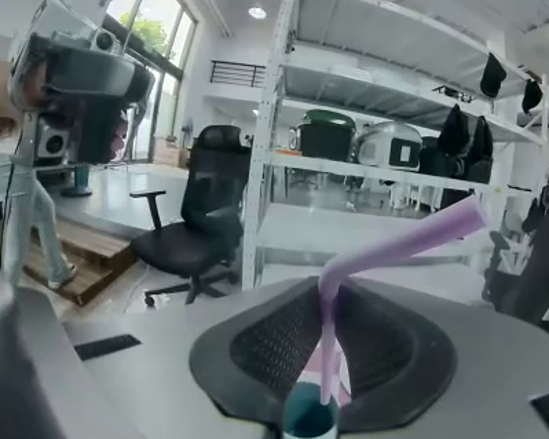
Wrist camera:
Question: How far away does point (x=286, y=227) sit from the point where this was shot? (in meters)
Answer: 1.116 meters

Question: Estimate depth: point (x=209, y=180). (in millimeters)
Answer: 1400 millimeters

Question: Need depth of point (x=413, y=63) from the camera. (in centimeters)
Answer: 98.9 centimeters

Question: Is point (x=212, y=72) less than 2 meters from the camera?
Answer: no

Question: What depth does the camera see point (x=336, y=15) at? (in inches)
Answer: 29.2 inches

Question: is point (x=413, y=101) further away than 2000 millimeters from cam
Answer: no

